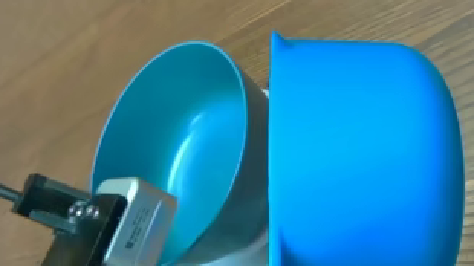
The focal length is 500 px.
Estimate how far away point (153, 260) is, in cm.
22.6
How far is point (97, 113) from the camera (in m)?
0.629
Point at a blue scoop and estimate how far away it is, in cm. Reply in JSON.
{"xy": [366, 147], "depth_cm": 9.1}
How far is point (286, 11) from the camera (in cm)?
46.2
